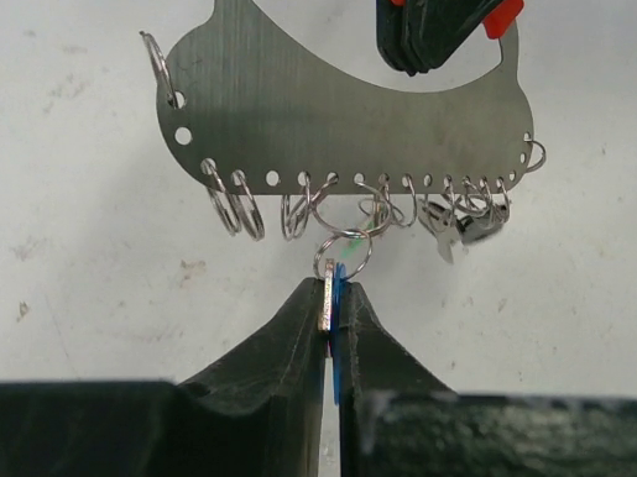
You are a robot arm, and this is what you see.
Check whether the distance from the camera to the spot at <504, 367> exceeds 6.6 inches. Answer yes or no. yes
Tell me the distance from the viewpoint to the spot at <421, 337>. 0.344 meters
